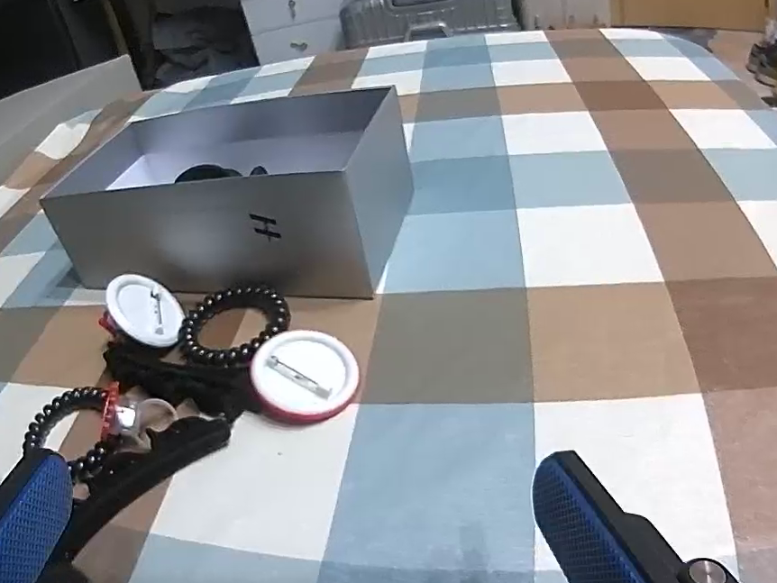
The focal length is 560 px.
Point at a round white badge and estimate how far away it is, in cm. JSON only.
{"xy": [302, 372], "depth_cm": 21.0}
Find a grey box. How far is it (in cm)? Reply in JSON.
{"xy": [317, 225], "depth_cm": 22.9}
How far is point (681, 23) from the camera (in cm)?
165.8
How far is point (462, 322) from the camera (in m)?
0.221
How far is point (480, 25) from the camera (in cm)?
129.9
